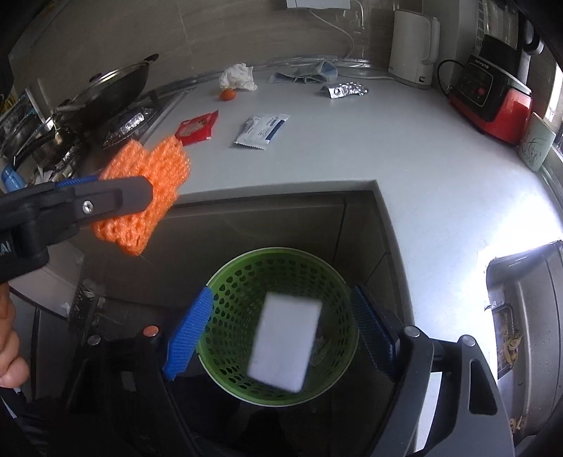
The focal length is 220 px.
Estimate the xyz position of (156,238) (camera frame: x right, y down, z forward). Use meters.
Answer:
(-0.246, 0.015, 0.380)

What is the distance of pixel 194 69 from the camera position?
562 millimetres

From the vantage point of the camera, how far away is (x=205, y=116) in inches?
15.34

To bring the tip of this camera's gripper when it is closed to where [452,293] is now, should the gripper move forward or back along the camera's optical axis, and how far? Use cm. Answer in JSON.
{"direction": "forward", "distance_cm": 2.4}

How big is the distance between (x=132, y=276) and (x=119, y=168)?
2.251 ft

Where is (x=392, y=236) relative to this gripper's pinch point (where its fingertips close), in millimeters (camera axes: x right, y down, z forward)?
(113, -31, 72)

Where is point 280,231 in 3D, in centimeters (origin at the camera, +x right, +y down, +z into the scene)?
(-0.1, 0.0, 35.3)

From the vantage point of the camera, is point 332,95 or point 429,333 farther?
point 332,95

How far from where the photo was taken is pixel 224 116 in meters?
0.381

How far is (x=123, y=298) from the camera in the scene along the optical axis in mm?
980

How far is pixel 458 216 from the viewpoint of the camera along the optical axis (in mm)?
198

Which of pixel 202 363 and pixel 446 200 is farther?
pixel 202 363

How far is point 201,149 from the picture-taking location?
32.1cm

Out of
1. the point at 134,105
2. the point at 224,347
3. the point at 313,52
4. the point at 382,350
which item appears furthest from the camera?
the point at 313,52

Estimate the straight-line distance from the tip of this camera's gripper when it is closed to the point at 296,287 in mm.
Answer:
360

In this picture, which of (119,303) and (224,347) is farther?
(119,303)

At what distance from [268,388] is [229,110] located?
54.7cm

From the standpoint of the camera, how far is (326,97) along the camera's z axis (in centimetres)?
39.0

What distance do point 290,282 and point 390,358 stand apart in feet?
1.345

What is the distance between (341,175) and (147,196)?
0.215 metres

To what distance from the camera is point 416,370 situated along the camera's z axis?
0.048 metres

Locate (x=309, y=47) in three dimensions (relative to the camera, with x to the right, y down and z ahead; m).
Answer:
(0.095, -0.598, 0.514)

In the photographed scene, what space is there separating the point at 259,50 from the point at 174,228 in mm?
625

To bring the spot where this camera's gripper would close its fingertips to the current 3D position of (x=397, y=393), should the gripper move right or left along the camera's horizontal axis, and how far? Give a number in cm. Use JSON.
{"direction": "right", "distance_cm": 3.3}

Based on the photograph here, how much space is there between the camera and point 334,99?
1.245ft

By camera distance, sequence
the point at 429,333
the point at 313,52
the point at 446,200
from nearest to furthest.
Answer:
1. the point at 429,333
2. the point at 446,200
3. the point at 313,52

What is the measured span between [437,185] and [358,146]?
0.408 feet
